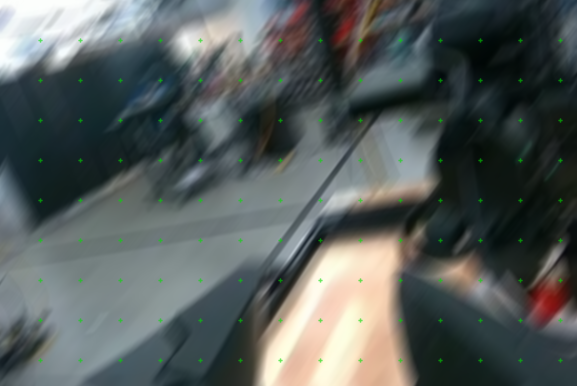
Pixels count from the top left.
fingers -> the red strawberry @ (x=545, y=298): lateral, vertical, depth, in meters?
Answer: right: 0.192 m, down: 0.150 m and forward: 0.239 m
